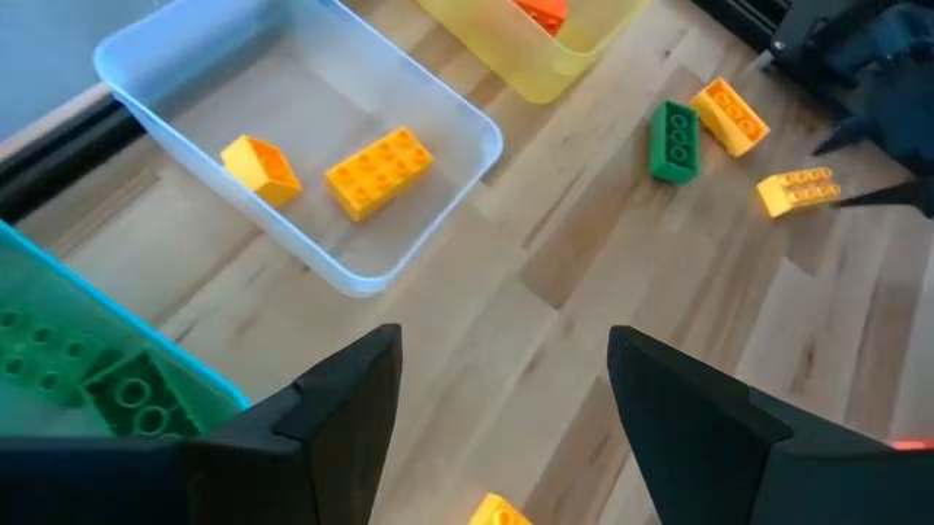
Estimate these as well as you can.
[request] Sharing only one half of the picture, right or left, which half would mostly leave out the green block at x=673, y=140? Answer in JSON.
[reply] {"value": "left"}
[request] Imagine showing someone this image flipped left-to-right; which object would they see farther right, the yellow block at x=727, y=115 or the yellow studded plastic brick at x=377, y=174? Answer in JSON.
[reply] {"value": "the yellow studded plastic brick"}
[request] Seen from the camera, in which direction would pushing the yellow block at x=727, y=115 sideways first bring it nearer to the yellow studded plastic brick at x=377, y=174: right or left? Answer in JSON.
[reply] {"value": "left"}
